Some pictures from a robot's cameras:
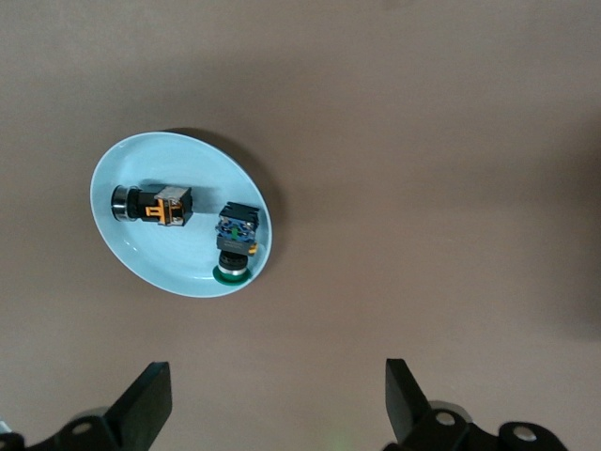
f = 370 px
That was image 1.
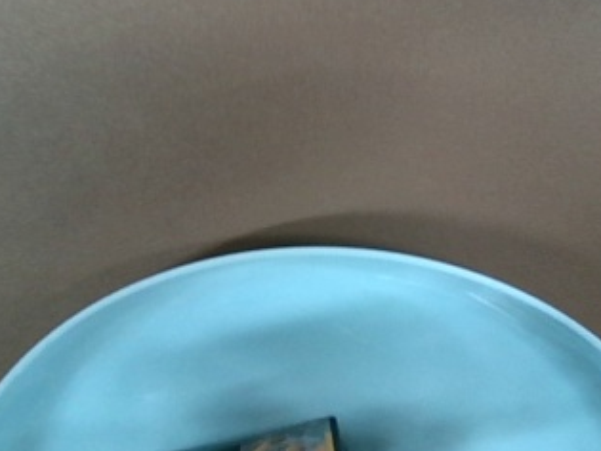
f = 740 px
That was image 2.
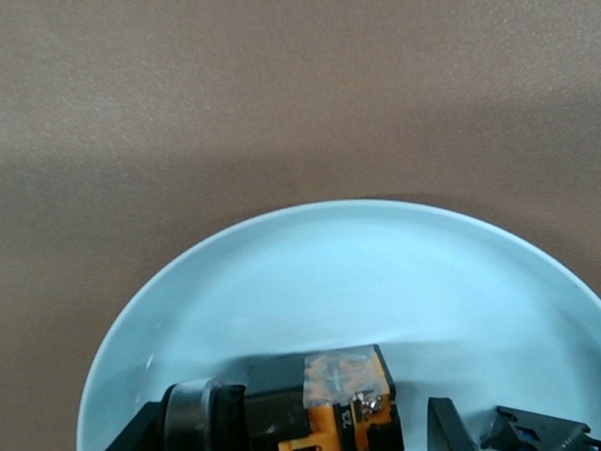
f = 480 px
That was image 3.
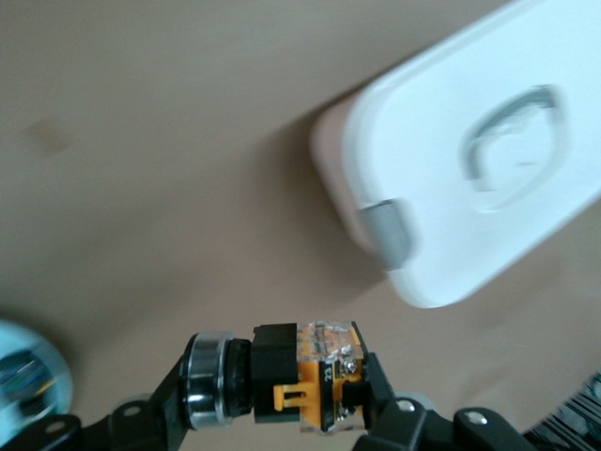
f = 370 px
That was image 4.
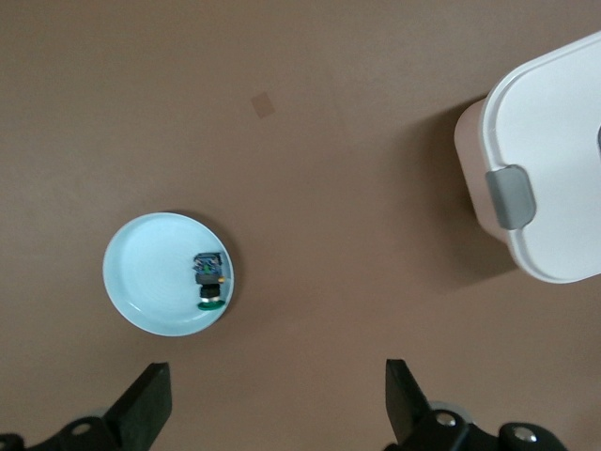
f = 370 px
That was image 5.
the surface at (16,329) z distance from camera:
21.4 inches.
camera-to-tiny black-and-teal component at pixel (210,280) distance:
19.9 inches.
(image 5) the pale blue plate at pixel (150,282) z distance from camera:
21.0 inches.
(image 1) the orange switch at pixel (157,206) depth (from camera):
13.0 inches.
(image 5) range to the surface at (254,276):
21.2 inches.
